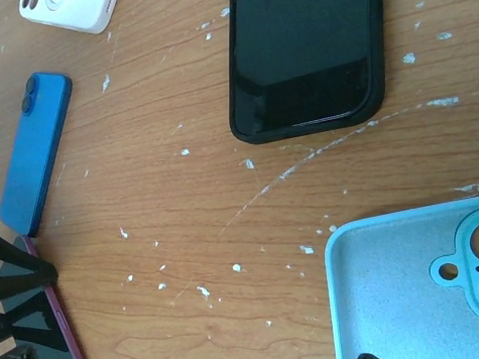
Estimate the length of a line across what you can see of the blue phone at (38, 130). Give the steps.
Physical span ≈ 14.6 cm
Endpoints: (17, 232), (51, 73)
Apparent span = √((51 - 17)² + (232 - 73)²) = 163 px
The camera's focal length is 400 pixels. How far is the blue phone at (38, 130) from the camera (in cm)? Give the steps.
Distance from the camera = focal length · physical span / apparent span = 400 · 14.6 / 163 = 35.8 cm
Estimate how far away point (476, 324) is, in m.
0.140
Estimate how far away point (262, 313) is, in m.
0.199
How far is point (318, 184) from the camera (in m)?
0.185
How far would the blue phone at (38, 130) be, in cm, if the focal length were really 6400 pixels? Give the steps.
Distance from the camera = focal length · physical span / apparent span = 6400 · 14.6 / 163 = 573.3 cm
